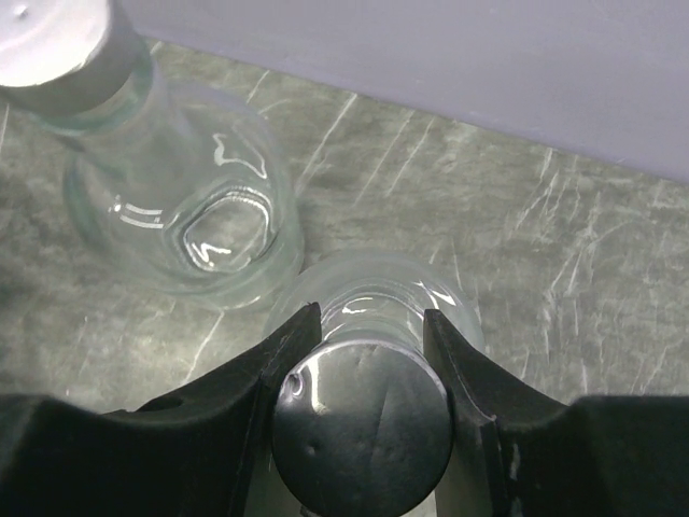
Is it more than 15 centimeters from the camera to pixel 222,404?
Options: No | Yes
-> No
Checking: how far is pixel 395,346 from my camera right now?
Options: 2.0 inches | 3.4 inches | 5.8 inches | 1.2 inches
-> 3.4 inches
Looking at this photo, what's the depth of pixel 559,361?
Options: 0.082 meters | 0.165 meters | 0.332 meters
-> 0.332 meters
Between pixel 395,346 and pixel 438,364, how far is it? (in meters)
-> 0.017 meters
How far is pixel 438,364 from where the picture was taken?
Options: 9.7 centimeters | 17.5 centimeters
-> 9.7 centimeters
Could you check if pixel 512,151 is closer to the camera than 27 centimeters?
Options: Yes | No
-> No
